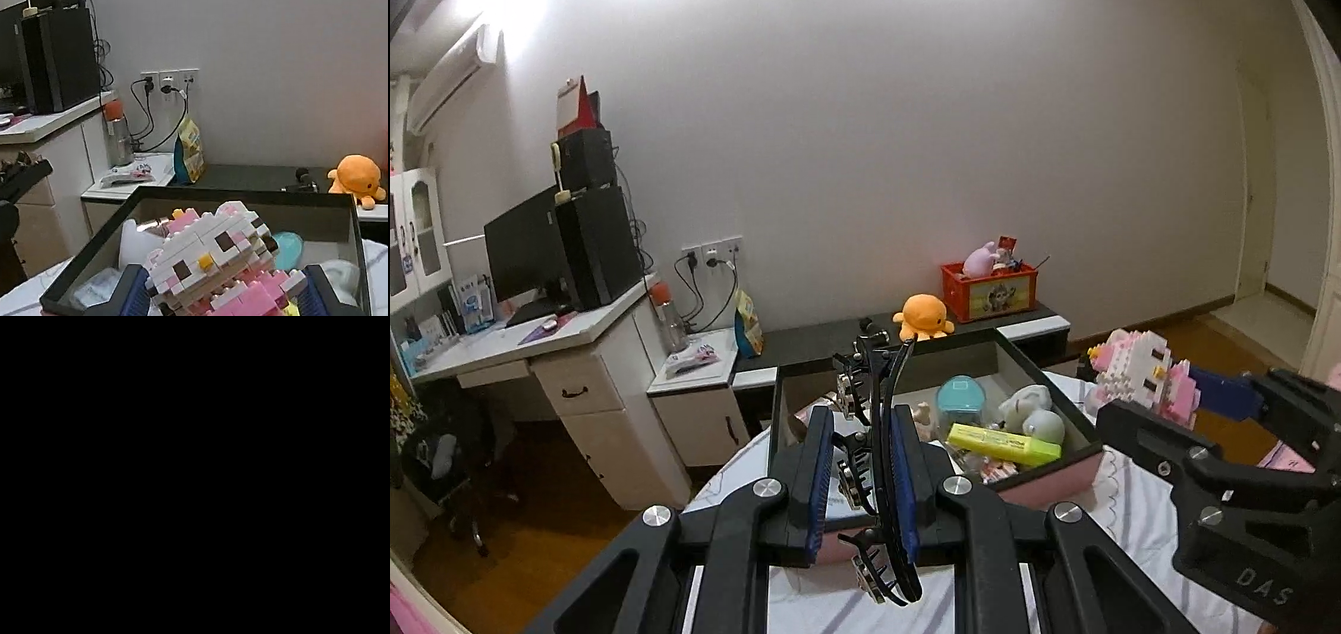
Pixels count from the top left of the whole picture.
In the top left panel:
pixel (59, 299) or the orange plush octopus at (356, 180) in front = pixel (59, 299)
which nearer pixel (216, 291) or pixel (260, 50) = pixel (216, 291)
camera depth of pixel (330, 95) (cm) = 122.8
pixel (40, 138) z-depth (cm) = 108.0
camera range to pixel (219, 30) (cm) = 126.6
